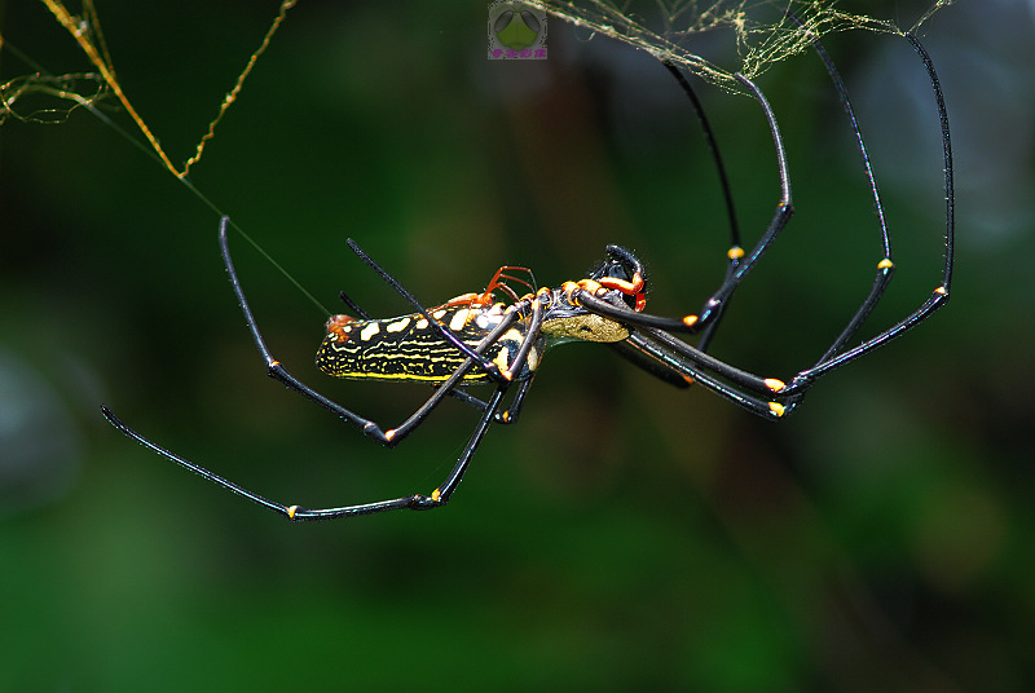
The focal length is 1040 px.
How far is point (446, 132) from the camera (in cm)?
22.5
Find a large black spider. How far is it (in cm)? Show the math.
Pixel: (567, 318)
Edges: (127, 435), (948, 215)
Apparent span = sqrt((948 - 127)^2 + (435 - 215)^2) = 850 px
Actual span ≈ 14.5 cm
Distance = focal length * actual span / apparent span = 1040 * 14.5 / 850 = 17.7 cm
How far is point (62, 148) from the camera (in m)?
0.20
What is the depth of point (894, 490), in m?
0.23
